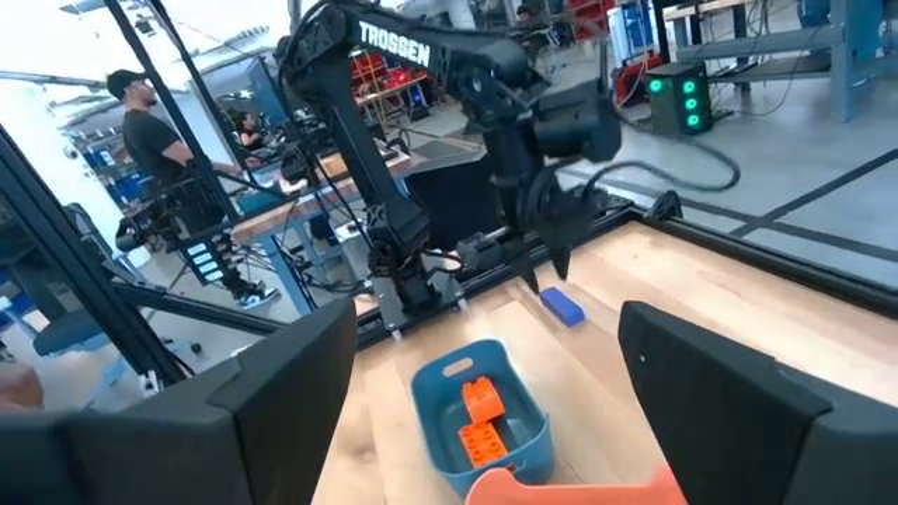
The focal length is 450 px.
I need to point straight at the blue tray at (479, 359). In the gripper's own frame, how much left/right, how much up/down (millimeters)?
right 23 mm / down 226 mm
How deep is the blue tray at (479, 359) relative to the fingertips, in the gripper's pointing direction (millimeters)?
313 mm
